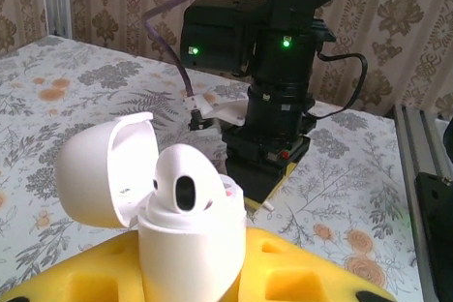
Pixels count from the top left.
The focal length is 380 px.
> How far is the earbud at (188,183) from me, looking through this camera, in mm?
66 millimeters
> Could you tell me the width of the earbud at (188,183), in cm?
1.2 centimeters
